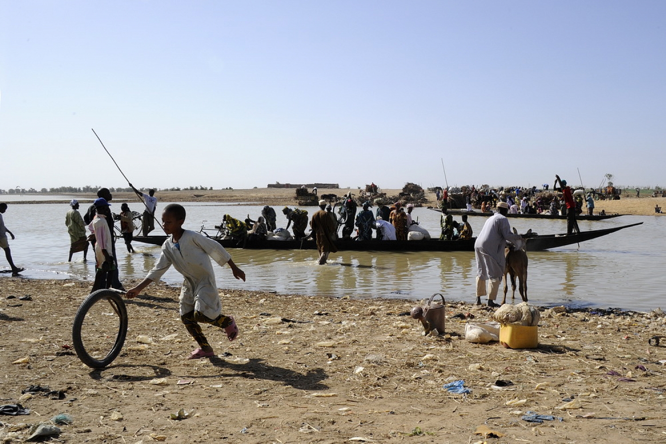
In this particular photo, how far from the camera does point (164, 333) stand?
632cm

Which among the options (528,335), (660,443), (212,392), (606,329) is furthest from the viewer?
(606,329)

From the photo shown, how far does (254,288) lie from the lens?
1128cm

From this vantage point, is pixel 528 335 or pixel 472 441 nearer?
pixel 472 441

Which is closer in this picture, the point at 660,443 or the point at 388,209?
the point at 660,443

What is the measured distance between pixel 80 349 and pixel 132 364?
562 mm

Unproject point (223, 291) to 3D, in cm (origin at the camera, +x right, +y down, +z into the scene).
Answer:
(-194, 123, 1000)

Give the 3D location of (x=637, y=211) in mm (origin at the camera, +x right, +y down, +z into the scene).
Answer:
(20612, -736, 38188)

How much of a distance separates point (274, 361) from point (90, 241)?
17.2ft

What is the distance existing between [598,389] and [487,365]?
3.09 feet

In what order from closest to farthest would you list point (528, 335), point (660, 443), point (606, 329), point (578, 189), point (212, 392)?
point (660, 443) < point (212, 392) < point (528, 335) < point (606, 329) < point (578, 189)

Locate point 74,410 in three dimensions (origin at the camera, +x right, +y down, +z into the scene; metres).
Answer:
(-1.79, 1.30, 3.91)

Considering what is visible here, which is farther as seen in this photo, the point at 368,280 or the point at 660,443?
the point at 368,280

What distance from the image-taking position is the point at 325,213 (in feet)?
45.0

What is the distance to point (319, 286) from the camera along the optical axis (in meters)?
11.3

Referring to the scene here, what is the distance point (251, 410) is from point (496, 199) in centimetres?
3984

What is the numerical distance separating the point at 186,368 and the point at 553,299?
22.9 ft

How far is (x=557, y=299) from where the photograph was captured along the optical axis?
32.1ft

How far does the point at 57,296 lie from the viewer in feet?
29.8

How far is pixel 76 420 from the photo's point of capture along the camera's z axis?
3730 mm

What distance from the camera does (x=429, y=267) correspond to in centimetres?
1402

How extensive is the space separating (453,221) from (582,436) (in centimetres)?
1320

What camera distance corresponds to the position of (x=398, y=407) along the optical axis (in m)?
3.99
